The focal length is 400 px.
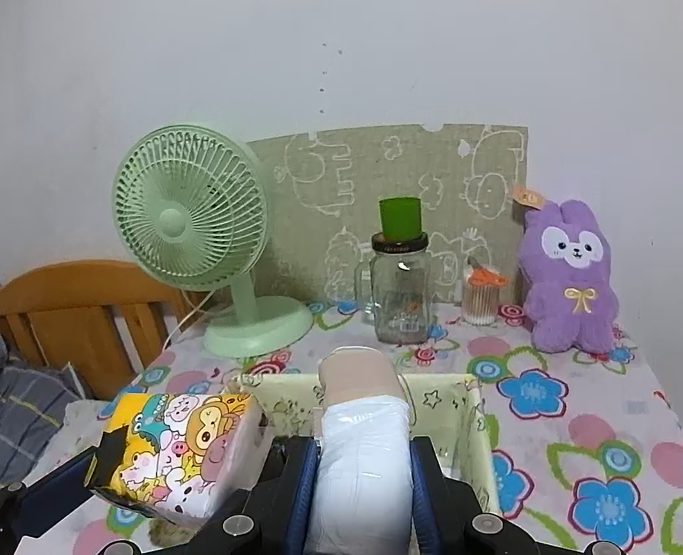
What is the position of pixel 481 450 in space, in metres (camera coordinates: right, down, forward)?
(0.083, 0.100, 0.207)

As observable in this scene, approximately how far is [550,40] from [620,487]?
571 mm

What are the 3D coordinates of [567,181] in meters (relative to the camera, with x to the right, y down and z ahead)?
(0.331, -0.157, 0.515)

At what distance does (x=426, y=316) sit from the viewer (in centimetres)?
50.4

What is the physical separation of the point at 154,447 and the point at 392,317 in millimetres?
398

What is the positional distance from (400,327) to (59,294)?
0.839 m

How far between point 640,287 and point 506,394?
1.208 feet

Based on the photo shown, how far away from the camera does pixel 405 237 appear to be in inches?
18.74

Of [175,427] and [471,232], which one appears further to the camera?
[471,232]

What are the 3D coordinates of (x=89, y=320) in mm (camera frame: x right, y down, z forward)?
(-607, 77, 813)

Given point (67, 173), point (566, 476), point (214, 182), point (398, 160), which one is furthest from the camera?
point (67, 173)

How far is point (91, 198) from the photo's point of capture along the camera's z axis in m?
0.721

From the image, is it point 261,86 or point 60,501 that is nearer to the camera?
point 60,501

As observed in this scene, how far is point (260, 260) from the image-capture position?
0.689m

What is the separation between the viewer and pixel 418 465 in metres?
0.095

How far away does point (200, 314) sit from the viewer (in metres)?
0.697

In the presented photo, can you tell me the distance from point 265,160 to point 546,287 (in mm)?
460

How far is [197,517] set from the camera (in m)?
0.101

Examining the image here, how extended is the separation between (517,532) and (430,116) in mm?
564

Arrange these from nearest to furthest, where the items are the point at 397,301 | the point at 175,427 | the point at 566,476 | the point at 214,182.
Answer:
1. the point at 175,427
2. the point at 566,476
3. the point at 214,182
4. the point at 397,301

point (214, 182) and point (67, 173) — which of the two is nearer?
point (214, 182)

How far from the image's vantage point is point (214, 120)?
0.612 m

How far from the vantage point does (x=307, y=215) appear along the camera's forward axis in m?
0.640
